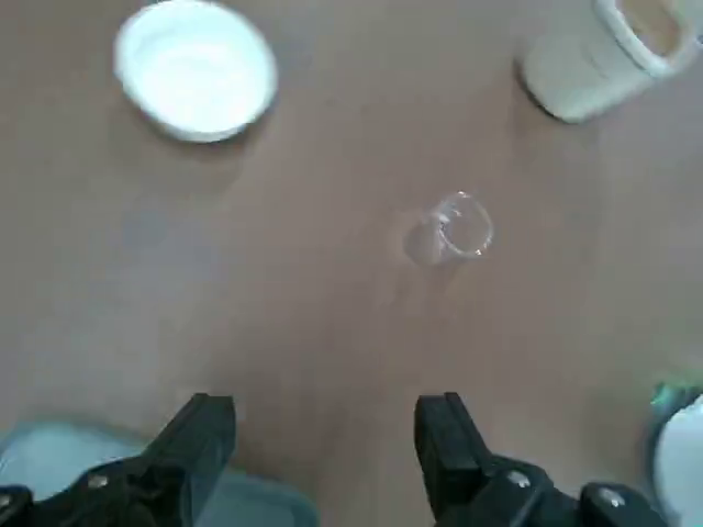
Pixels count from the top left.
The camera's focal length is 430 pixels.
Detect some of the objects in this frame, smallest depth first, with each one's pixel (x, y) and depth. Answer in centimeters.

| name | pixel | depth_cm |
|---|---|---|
| light blue tray | [45, 458] | 29.6 |
| white bowl | [199, 69] | 38.9 |
| white container | [609, 52] | 44.2 |
| clear plastic cup | [459, 228] | 47.0 |

